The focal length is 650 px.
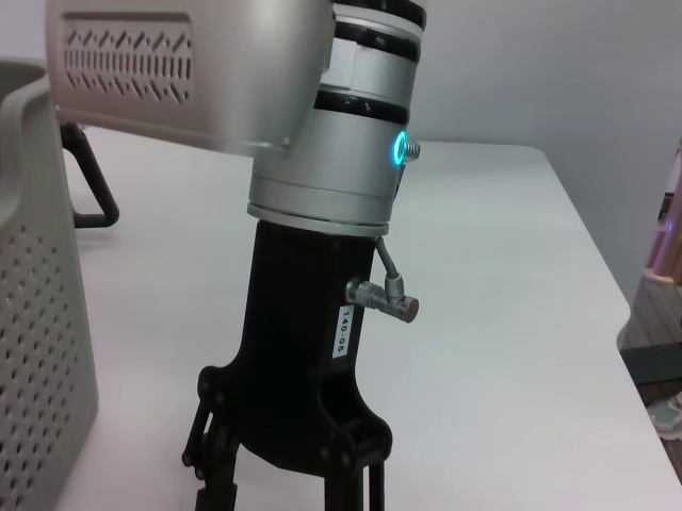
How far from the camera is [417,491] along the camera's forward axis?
1.068ft

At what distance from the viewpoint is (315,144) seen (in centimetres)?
19.5

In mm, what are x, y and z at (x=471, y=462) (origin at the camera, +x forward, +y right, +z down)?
(344, 72, 107)

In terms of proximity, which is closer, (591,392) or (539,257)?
(591,392)

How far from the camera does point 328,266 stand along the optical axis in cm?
20.4

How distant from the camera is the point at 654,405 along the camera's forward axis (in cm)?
134.2

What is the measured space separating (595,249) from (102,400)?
41.6 centimetres

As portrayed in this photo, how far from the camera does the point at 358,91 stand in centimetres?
19.1

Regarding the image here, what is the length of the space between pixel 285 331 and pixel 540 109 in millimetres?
679

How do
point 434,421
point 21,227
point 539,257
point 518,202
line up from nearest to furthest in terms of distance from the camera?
point 21,227
point 434,421
point 539,257
point 518,202

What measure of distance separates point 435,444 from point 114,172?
48.8 cm

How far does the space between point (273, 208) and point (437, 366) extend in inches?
9.52

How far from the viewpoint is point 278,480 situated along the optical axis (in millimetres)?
330

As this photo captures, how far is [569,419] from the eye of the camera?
0.376m

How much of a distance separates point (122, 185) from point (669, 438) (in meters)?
1.173

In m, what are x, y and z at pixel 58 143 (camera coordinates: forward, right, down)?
(0.291, -0.123, -0.052)

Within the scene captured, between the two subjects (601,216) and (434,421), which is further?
(601,216)

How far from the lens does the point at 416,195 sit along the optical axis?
2.173 ft

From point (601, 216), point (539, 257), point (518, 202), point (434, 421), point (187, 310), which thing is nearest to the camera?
point (434, 421)

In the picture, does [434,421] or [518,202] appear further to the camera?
[518,202]

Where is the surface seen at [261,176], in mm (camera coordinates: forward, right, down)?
(206, -23, -27)

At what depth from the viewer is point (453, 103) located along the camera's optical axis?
2.651 ft

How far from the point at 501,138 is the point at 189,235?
44.2 centimetres
